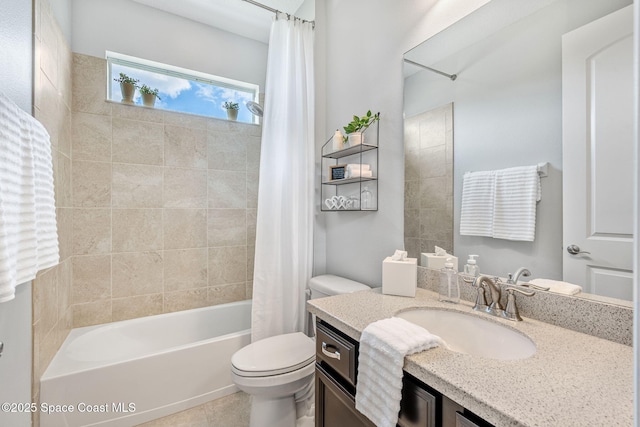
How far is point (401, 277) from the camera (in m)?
1.213
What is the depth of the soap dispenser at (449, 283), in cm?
111.5
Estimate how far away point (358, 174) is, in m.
1.646
